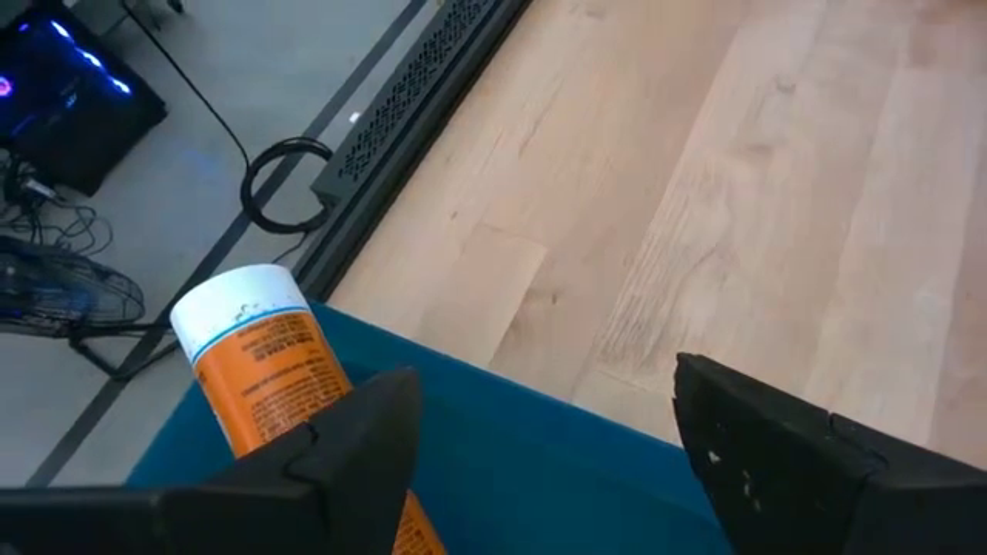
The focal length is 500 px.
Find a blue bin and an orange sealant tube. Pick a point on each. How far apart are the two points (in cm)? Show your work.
Blue bin: pixel (543, 480), depth ≈ 23.1 cm
Orange sealant tube: pixel (266, 364), depth ≈ 17.9 cm
Gap in the image plane ≈ 12.2 cm
Depth gap = 23.1 - 17.9 = 5.2 cm
Straight-line distance = sqrt(gap in the image plane^2 + depth gap^2) = sqrt(12.2^2 + 5.2^2) = 13.3 cm
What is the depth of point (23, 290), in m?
1.221
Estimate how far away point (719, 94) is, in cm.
31.3
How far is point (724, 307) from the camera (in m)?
0.251
